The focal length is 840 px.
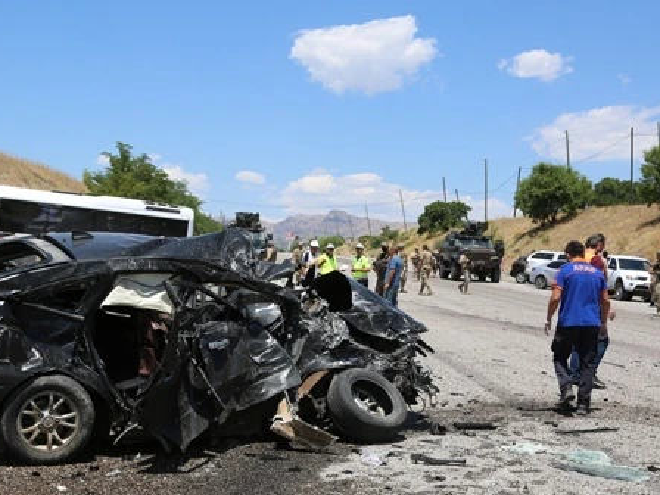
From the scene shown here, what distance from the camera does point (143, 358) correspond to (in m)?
6.57

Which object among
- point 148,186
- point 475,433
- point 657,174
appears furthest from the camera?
point 657,174

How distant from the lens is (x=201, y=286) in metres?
6.52

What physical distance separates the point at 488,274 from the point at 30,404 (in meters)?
37.4

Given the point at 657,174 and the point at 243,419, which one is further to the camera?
the point at 657,174

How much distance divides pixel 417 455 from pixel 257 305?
1.72m

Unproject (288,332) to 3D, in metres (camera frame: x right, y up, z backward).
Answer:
(-0.35, -0.70, -7.00)

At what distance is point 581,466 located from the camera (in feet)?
20.5

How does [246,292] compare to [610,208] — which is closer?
[246,292]

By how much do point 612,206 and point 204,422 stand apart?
6172 centimetres

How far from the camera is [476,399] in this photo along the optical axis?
354 inches

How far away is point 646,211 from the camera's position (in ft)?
187

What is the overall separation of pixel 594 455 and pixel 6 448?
14.5ft

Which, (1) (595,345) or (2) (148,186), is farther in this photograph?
(2) (148,186)

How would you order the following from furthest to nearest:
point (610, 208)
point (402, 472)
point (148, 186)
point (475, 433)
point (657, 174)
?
point (610, 208), point (657, 174), point (148, 186), point (475, 433), point (402, 472)

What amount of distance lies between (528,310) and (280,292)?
57.1 feet

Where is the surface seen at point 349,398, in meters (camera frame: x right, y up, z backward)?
(0.16, -1.21, -6.81)

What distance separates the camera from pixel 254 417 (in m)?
6.49

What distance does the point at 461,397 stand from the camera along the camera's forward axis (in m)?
9.16

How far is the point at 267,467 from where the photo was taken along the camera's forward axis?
601 cm

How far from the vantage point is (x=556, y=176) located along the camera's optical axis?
68082 mm

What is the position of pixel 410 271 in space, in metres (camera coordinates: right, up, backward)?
(5.18, -1.58, -55.28)

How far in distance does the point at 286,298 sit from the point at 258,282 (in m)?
0.27
